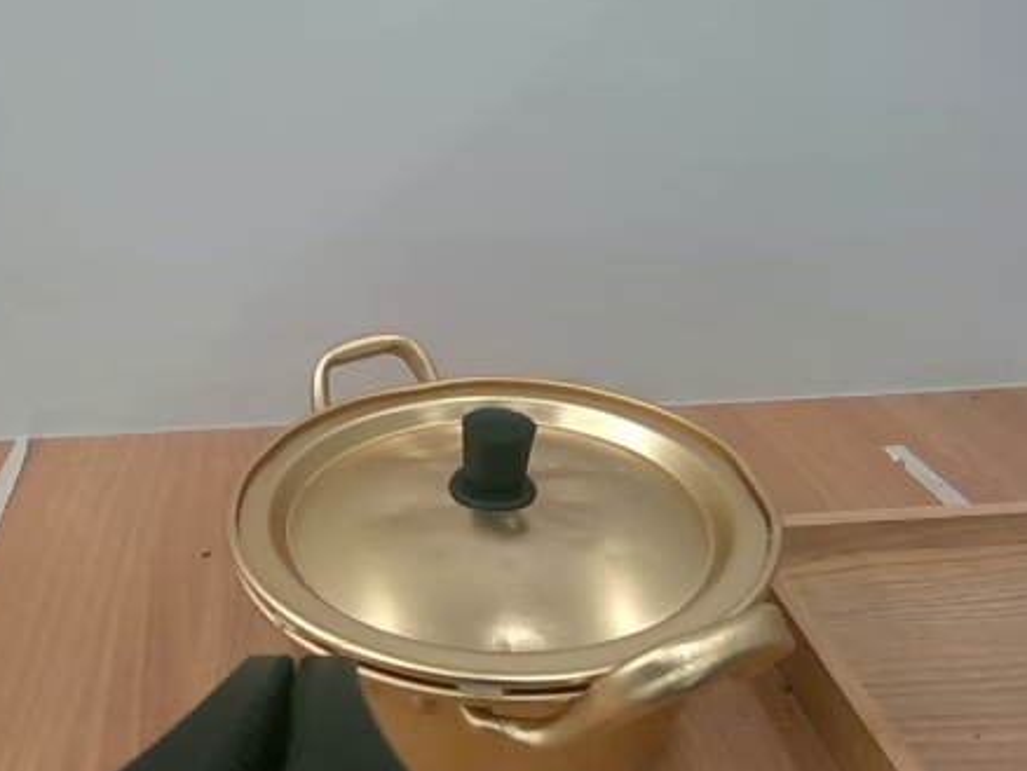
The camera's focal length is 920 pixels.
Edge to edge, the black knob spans 2.0 centimetres.
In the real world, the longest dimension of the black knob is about 3.2 centimetres.
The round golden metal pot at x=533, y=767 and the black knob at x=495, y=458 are 8.9 centimetres apart.
